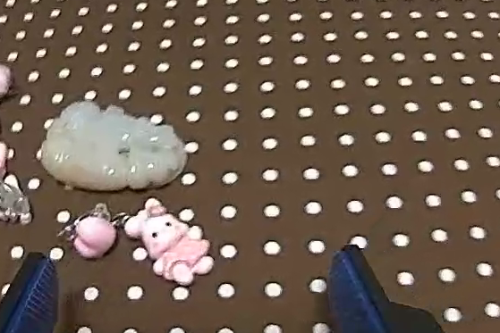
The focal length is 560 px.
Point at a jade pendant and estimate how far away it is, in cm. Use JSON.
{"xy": [113, 146], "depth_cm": 16.2}
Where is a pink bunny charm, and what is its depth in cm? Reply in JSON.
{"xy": [171, 238], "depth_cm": 14.5}
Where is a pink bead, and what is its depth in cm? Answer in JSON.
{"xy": [93, 234], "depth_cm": 14.5}
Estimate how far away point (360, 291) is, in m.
0.100
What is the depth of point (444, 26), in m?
0.194
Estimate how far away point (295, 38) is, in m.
0.198
